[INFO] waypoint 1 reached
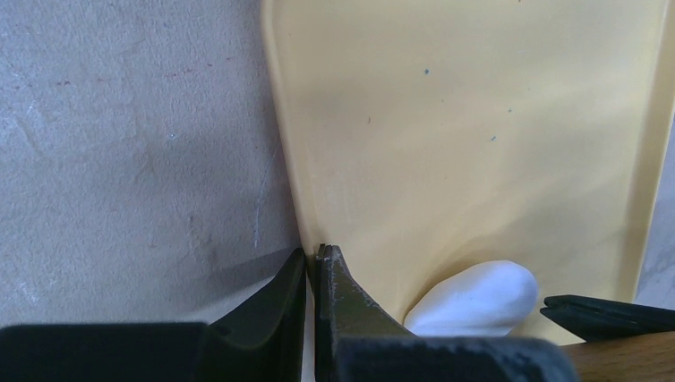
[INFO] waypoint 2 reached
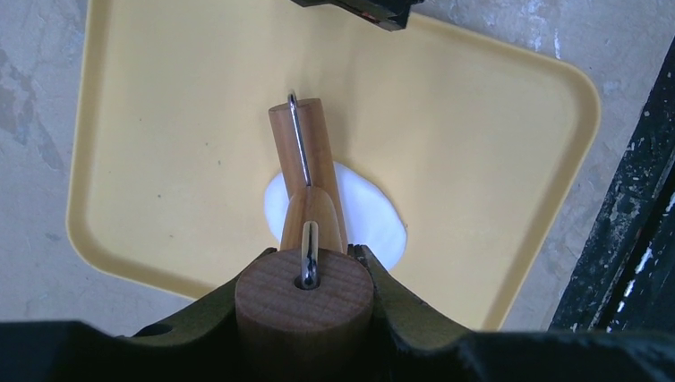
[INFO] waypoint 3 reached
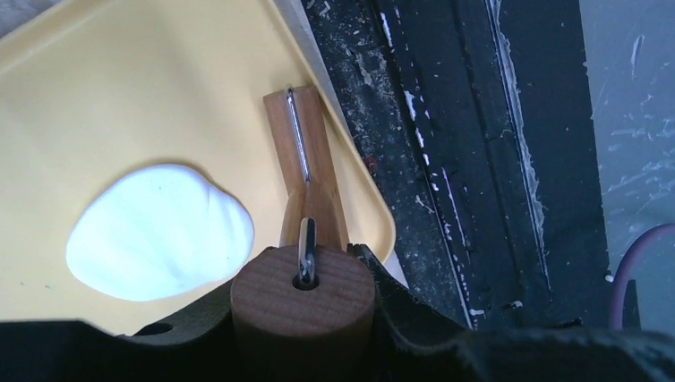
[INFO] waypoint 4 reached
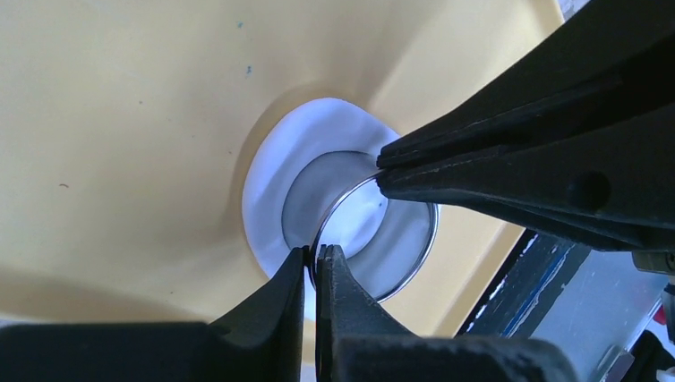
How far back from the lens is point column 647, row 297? 0.589 meters
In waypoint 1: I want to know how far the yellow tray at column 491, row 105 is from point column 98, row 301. 0.168 meters
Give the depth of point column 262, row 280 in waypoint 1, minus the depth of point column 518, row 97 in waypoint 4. 0.059 meters
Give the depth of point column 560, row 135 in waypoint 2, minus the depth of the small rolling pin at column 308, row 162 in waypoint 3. 0.035 meters
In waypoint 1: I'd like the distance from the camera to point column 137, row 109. 0.112 meters
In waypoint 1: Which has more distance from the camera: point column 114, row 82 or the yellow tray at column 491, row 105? the yellow tray at column 491, row 105
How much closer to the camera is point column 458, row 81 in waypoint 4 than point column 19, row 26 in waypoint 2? 0.050 meters
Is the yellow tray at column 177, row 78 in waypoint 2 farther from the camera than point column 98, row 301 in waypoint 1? yes
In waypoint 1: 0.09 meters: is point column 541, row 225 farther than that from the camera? yes
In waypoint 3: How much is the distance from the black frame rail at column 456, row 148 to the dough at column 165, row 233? 0.191 meters
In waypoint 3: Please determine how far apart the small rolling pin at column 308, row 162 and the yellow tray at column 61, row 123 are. 0.144 meters
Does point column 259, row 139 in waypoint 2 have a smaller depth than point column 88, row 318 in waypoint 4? no
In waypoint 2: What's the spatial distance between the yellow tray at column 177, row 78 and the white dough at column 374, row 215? 0.153 meters
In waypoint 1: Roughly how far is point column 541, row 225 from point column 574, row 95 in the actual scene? 0.071 meters
